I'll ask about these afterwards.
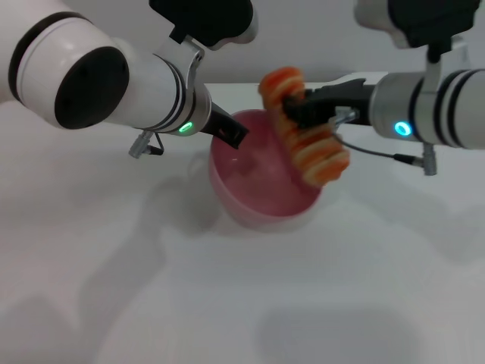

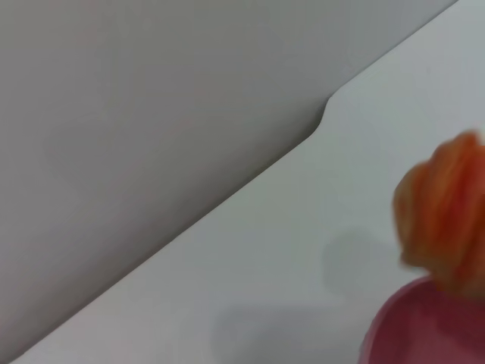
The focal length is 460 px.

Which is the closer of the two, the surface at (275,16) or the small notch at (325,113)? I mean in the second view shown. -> surface at (275,16)
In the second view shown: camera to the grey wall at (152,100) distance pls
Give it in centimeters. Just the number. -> 32.9
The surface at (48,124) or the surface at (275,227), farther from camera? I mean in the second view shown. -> surface at (275,227)
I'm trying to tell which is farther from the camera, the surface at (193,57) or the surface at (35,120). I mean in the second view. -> surface at (193,57)
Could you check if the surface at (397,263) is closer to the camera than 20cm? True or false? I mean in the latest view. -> false
